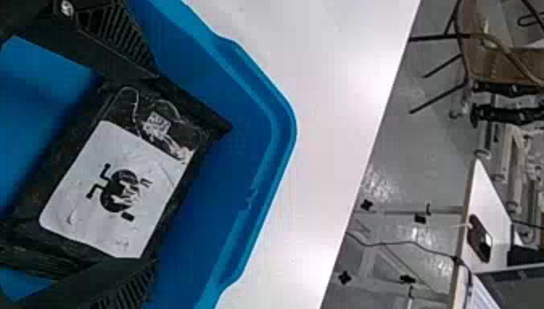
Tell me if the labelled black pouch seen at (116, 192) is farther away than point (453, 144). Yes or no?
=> no
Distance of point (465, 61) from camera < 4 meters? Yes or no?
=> yes
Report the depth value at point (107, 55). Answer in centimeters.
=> Point (107, 55) sits about 14.2 centimeters away.
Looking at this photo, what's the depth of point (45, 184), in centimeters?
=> Roughly 18.5 centimeters.
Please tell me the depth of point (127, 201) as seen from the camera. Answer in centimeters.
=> 20.0 centimeters or so.
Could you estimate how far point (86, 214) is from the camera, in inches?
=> Roughly 7.4 inches from the viewpoint.
